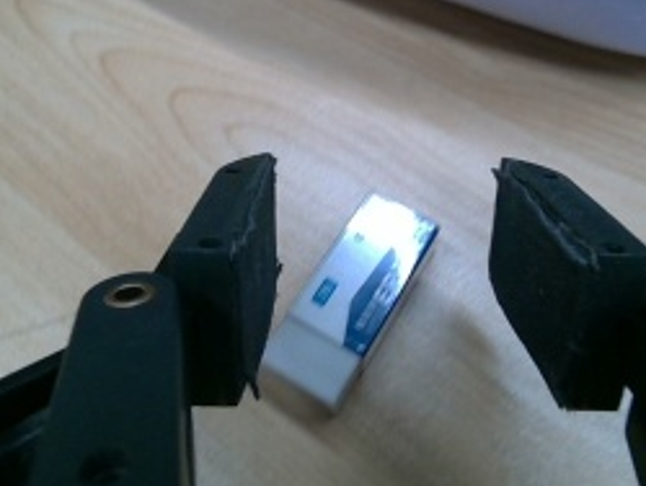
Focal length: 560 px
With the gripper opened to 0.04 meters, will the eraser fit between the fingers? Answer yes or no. Yes.
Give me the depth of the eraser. Maybe 0.11 meters.
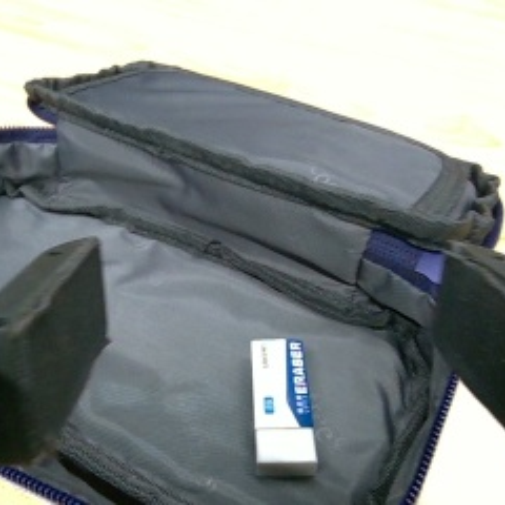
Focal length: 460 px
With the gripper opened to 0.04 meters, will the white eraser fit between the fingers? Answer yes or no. Yes.
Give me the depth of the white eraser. Maybe 0.15 meters.
